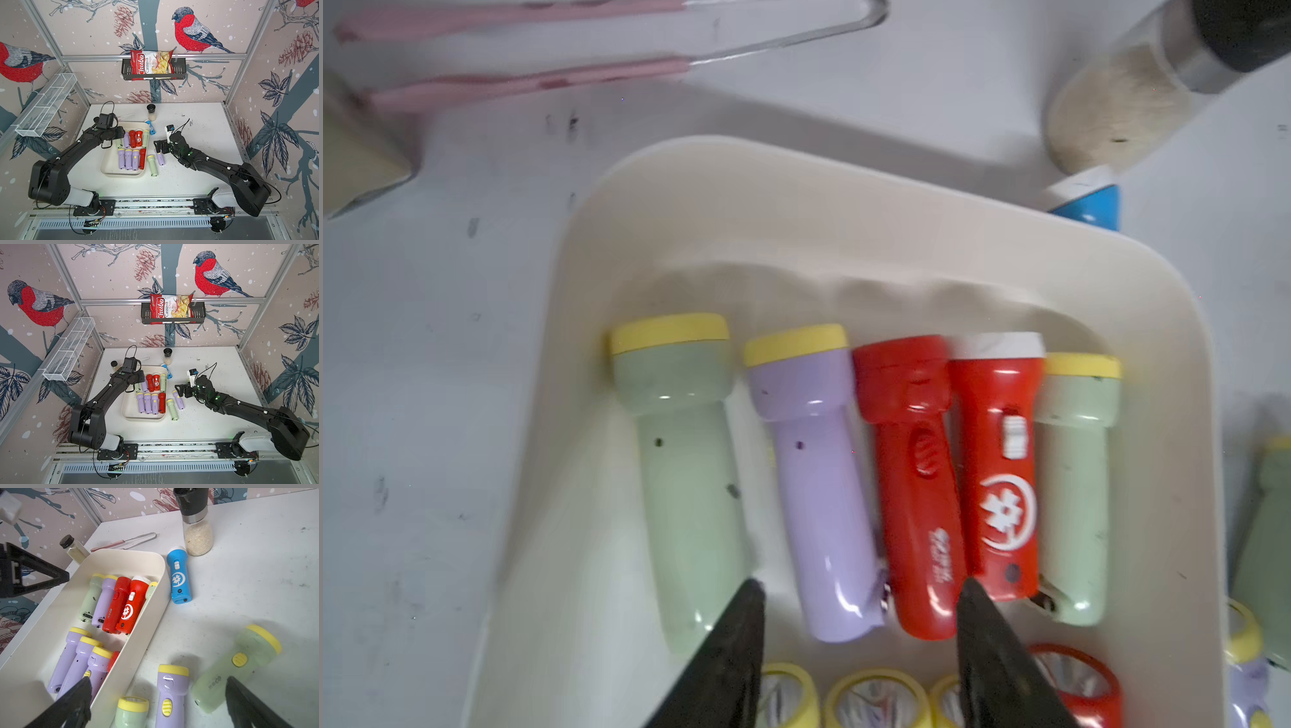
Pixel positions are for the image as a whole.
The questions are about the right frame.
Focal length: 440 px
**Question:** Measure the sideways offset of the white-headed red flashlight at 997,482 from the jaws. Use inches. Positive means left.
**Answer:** -2.5

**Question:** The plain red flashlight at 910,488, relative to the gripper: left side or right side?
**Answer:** right

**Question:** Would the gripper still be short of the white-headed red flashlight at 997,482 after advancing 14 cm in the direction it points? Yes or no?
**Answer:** No.

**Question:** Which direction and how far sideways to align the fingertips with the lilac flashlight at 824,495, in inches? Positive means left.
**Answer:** +0.5

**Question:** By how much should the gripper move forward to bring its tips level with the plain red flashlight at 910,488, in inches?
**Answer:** 3.0

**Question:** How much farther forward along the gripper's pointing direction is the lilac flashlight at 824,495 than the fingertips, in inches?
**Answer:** 2.7

